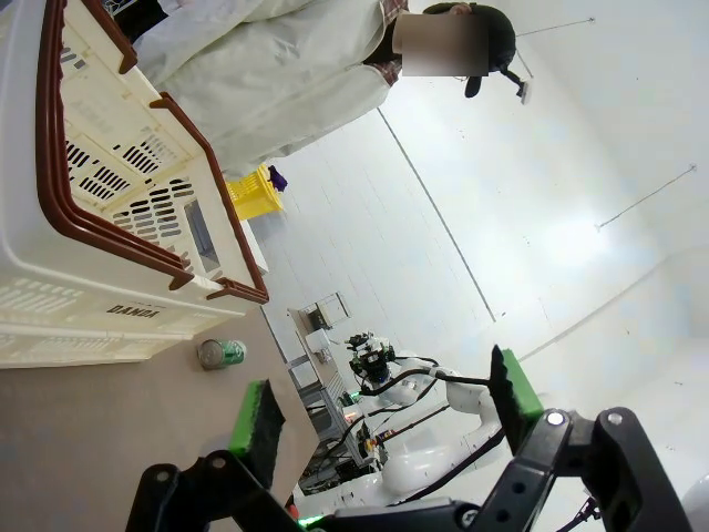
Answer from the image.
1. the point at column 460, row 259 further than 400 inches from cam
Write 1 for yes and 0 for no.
0
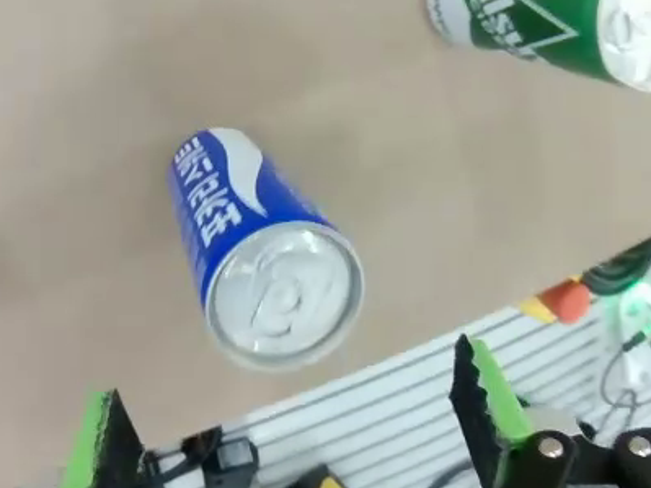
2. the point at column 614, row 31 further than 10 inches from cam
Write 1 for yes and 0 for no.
0
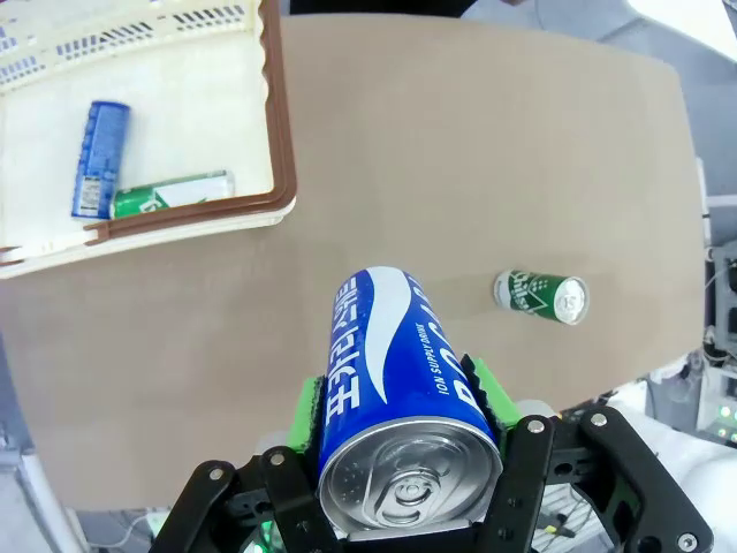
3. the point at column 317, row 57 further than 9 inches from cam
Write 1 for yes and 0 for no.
1
